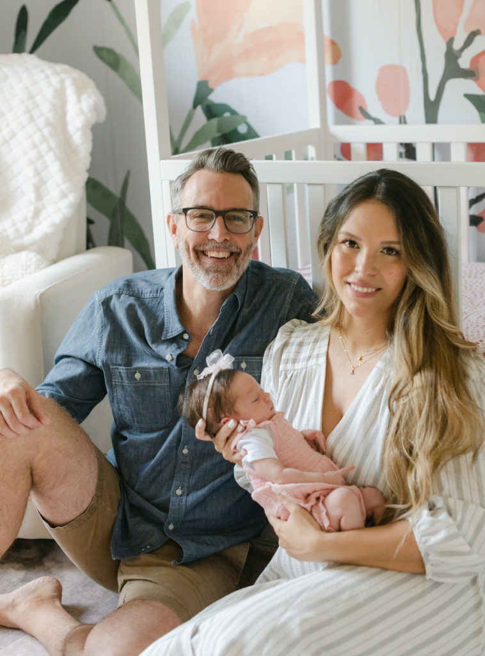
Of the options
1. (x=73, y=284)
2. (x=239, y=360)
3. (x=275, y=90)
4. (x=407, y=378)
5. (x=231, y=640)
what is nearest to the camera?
(x=231, y=640)

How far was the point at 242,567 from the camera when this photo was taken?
5.34 ft

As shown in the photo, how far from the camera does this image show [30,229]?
7.51ft

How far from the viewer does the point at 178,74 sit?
114 inches

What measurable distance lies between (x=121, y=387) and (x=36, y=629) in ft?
1.89

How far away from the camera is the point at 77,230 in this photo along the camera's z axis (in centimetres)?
242

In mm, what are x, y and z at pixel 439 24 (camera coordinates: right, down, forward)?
(659, -1013, 2439)

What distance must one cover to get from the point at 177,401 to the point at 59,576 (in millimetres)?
655

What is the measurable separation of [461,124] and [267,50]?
808 millimetres

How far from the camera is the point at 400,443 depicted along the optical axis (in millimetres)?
1257

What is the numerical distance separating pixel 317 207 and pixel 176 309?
384mm

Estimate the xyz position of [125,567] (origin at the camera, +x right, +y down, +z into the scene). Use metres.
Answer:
(-0.26, 0.52, 1.60)

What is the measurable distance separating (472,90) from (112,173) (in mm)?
1448

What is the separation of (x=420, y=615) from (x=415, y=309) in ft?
1.72

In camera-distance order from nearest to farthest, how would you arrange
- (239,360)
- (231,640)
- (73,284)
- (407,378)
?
(231,640) → (407,378) → (239,360) → (73,284)

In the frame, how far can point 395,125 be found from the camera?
2561 mm

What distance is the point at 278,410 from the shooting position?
4.70 feet

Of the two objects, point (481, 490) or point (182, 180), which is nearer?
point (481, 490)

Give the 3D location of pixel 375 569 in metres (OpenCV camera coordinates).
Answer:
(0.22, 0.40, 1.20)

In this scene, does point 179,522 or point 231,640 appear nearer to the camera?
point 231,640

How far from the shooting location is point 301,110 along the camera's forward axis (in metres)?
2.78

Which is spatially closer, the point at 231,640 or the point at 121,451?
the point at 231,640

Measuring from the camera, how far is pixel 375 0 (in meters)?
2.54
